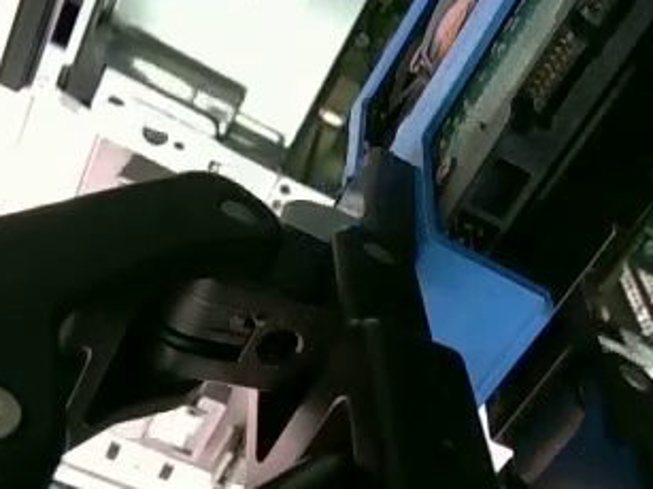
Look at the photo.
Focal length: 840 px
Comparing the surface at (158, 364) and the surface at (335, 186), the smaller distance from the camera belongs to the surface at (158, 364).
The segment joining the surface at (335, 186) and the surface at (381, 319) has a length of 9 inches.
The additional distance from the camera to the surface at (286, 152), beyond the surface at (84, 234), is 9 inches.
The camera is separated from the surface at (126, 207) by 4 inches.
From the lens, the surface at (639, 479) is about 4 inches away.
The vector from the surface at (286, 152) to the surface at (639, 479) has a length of 9 inches.
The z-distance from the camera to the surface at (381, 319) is 4 inches.
